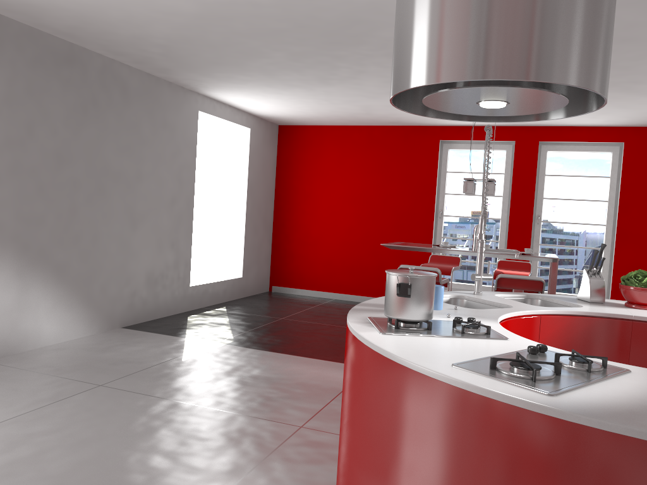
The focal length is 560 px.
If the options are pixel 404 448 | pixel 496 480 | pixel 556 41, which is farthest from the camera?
pixel 404 448

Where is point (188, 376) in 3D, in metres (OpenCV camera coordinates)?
(-1.01, 1.00, 4.20)

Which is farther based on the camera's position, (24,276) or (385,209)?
(385,209)

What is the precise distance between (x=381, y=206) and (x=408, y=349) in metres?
6.53

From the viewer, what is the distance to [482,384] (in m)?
1.38

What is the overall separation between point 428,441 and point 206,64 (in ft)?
15.0

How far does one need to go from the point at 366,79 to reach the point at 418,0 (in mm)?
3974

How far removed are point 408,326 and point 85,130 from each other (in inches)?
160

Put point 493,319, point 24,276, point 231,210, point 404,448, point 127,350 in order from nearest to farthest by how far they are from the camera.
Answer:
1. point 404,448
2. point 493,319
3. point 24,276
4. point 127,350
5. point 231,210

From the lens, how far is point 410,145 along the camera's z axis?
798 centimetres

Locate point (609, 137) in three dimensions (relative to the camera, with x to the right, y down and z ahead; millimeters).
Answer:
(3622, -1325, 7098)

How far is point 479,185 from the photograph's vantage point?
25.5 ft

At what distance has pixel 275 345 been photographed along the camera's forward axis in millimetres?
5330

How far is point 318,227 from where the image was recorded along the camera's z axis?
850 cm

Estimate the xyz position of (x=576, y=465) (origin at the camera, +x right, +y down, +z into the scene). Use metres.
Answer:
(0.55, 0.48, 1.21)

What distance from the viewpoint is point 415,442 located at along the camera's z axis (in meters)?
1.54

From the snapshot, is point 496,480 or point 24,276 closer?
point 496,480

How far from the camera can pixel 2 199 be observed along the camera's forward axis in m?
4.28

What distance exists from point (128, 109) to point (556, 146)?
17.6ft

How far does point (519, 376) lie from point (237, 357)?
3.65 m

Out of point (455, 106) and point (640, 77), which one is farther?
point (640, 77)

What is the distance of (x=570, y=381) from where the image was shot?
1.44m

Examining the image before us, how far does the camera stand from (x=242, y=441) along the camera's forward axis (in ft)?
10.1
